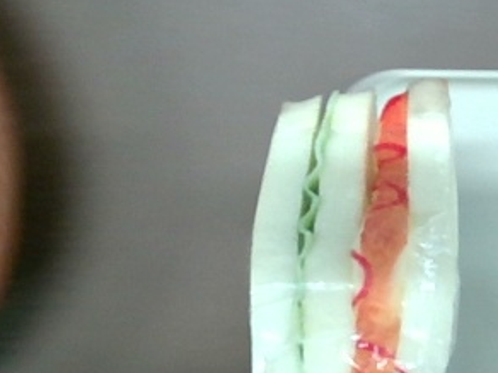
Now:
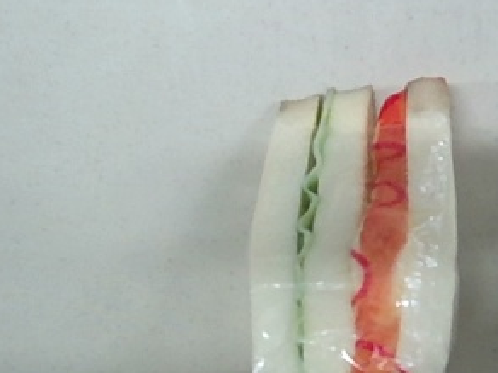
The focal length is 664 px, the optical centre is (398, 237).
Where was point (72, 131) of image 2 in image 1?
out of view
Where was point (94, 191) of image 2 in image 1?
out of view
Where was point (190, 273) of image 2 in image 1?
out of view
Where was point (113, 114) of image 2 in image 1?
out of view
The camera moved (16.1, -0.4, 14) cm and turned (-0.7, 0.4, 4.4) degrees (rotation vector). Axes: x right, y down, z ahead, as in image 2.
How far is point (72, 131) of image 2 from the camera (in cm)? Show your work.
In image 1: out of view, so can't triangulate
Depth ≈ 19.4 cm
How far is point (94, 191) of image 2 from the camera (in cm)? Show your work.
In image 1: out of view, so can't triangulate
Depth ≈ 19.8 cm
